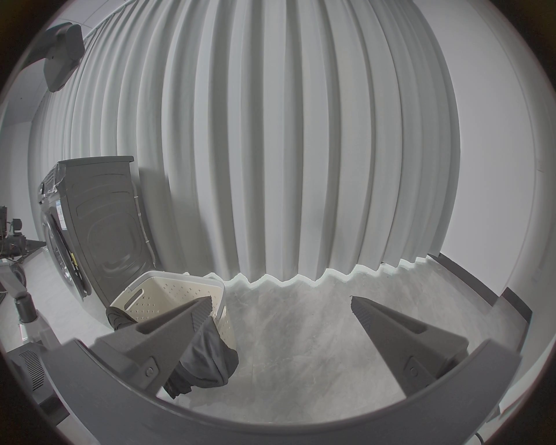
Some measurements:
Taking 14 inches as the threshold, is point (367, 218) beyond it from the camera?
Yes.
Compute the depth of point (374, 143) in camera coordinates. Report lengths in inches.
~27.5 inches.
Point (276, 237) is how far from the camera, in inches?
~33.6 inches.
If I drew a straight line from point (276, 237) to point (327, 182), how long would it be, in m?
~0.402 meters.
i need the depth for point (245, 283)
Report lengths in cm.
~94.8 centimeters.
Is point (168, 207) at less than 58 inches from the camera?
Yes.
